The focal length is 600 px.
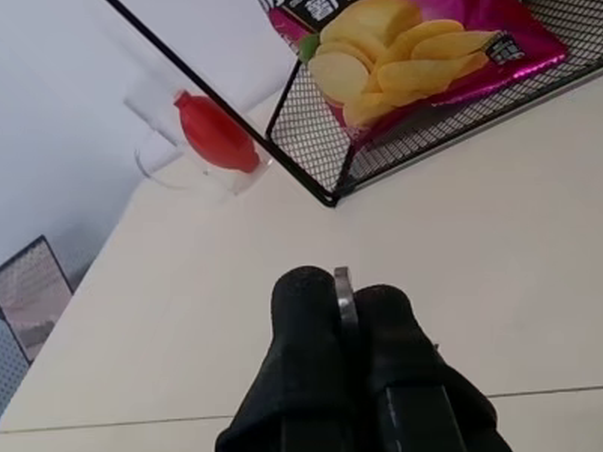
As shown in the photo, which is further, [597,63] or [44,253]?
[44,253]

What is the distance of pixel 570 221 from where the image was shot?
0.239 metres

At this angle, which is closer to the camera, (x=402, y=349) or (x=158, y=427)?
(x=402, y=349)

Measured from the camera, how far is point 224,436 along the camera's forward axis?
0.067 meters

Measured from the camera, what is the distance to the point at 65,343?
2.087ft

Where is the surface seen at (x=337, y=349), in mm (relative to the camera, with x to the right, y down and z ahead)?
(5, 16, 77)

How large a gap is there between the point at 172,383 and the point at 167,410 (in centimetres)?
2.3

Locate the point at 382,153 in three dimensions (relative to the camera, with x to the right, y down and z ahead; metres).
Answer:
(0.050, -0.044, 0.375)

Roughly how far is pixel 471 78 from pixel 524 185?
80 millimetres

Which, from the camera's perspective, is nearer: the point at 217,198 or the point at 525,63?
the point at 525,63

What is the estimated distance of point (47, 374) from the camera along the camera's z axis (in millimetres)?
612

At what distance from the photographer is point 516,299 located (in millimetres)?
232

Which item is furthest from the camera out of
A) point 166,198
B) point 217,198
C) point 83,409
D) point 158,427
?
point 166,198

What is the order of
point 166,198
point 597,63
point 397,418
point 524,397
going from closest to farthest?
point 397,418 < point 524,397 < point 597,63 < point 166,198

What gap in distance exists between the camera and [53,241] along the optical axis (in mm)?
1100

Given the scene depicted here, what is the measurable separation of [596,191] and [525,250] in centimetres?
3.5

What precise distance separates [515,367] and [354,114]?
19.1cm

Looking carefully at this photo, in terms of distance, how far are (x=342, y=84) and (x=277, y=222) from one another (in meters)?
0.129

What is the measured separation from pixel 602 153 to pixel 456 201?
70 millimetres

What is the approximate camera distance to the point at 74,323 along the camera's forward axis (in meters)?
0.657

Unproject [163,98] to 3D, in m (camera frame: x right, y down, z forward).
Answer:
(-0.117, -0.107, 0.505)

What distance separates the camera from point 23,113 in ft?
2.721

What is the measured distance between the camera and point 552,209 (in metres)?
0.250
